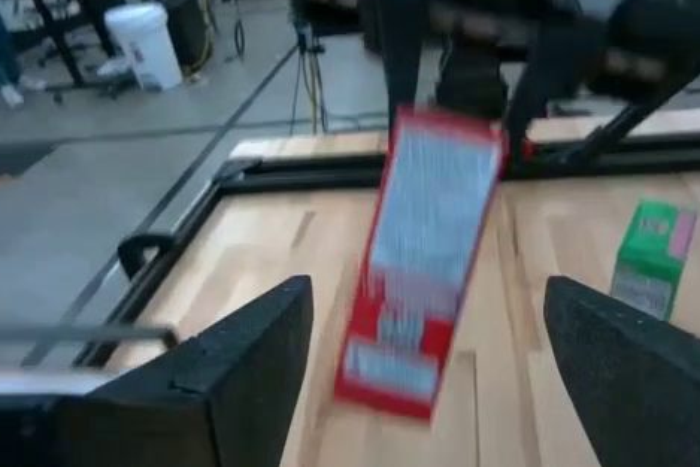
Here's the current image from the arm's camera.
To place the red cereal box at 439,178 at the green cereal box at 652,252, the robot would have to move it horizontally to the right in the image.
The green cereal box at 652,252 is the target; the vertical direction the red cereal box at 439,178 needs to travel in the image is down.
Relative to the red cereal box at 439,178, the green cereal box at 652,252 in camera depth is farther.
